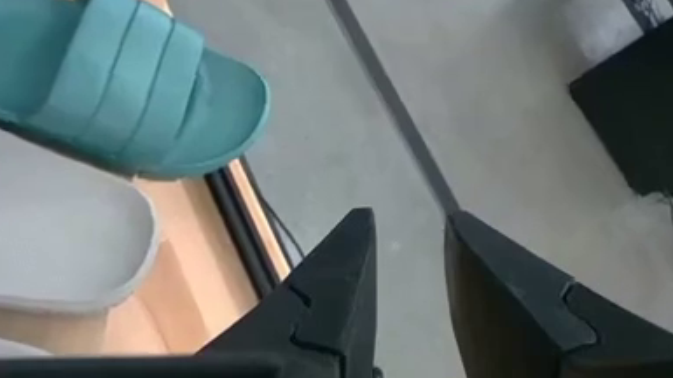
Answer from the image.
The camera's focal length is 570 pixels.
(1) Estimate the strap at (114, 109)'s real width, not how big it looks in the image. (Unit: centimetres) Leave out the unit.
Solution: 7.0
